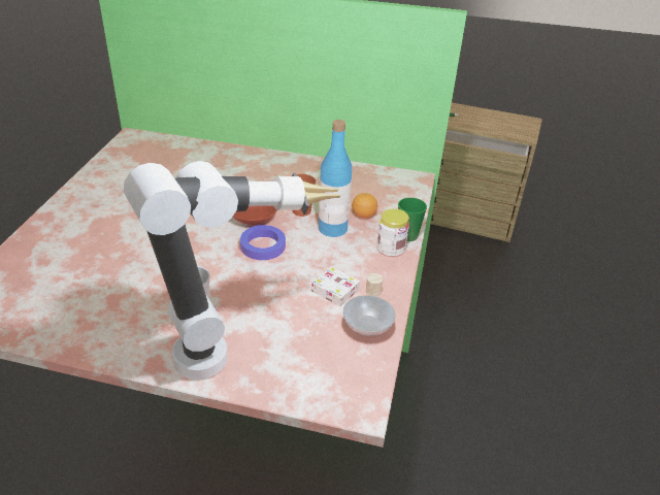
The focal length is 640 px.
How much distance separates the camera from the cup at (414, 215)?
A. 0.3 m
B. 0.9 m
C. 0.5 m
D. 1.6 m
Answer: D
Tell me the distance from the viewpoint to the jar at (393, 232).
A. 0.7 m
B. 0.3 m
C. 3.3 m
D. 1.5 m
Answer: D
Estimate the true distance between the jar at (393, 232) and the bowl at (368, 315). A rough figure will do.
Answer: 0.2 m.
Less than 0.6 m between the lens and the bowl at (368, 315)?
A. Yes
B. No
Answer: B
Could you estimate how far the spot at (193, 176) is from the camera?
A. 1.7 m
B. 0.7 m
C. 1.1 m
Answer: C
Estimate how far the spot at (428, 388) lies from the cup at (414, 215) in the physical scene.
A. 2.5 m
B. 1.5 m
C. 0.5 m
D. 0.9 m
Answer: D
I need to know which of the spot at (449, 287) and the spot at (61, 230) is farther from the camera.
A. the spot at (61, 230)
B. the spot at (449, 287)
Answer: B
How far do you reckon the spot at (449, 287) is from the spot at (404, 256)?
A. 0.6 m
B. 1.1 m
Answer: B
